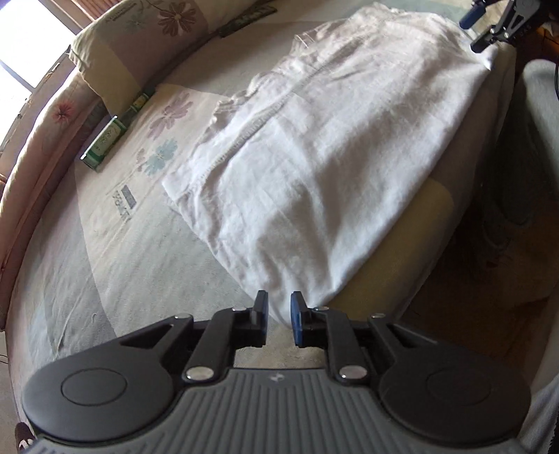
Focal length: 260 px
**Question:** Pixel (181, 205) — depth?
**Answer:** About 268 mm from the camera.

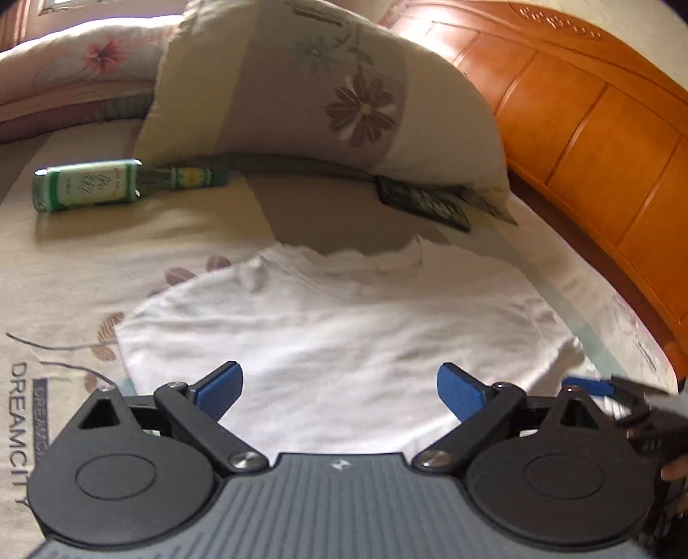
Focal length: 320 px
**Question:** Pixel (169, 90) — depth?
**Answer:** About 301 mm from the camera.

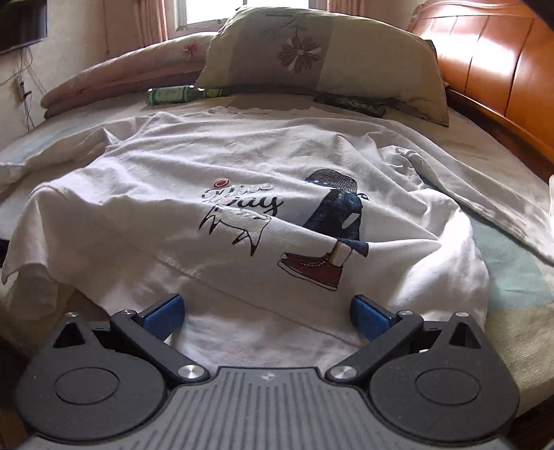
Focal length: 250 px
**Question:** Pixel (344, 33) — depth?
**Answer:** About 474 mm from the camera.

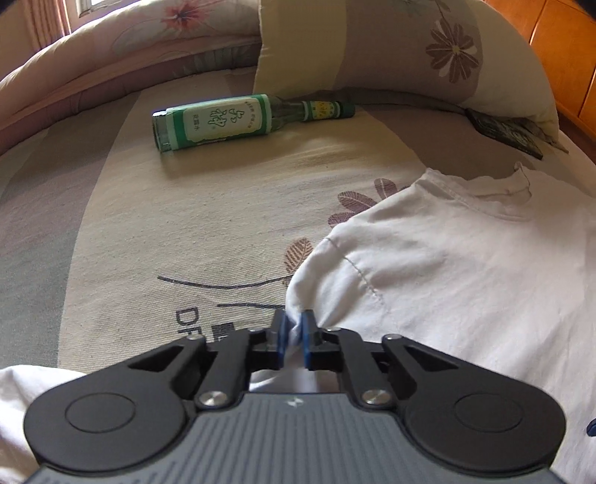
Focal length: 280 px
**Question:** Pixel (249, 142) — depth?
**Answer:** About 282 mm from the camera.

